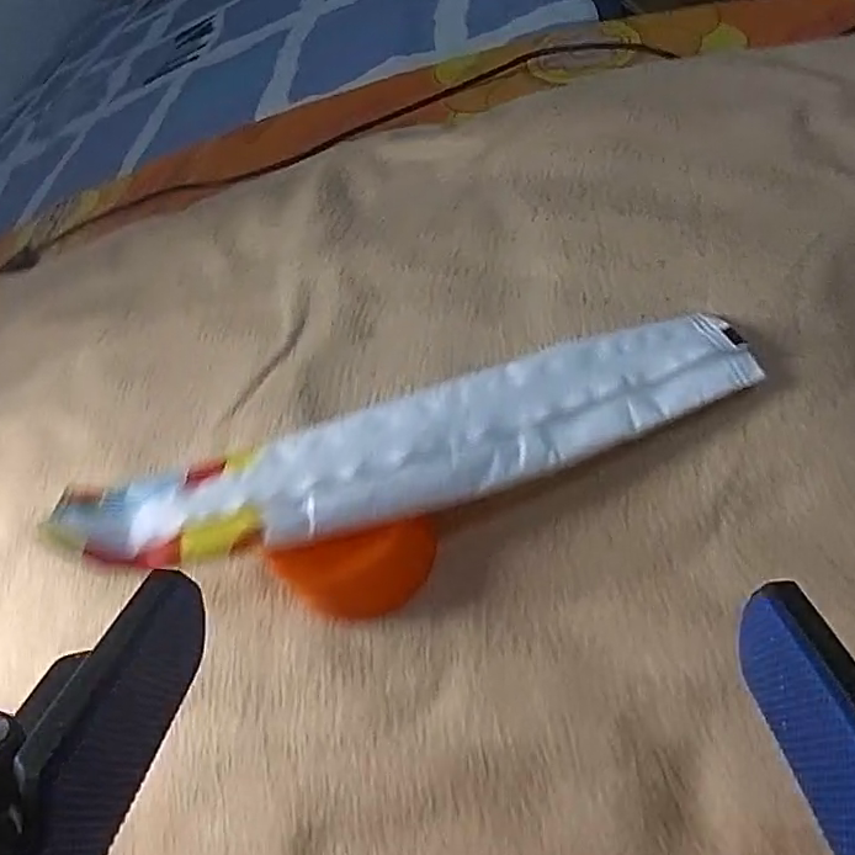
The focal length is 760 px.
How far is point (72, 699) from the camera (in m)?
0.077
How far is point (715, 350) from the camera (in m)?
0.199
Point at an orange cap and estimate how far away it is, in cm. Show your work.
Pixel: (371, 571)
Opposite edges: (292, 589), (434, 558)
Span in the image = √((434 - 292)² + (589 - 558)²) = 145 px
True span ≈ 3.9 cm
Distance = focal length · true span / span in the image = 760 · 3.9 / 145 = 20.4 cm
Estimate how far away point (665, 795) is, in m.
0.150
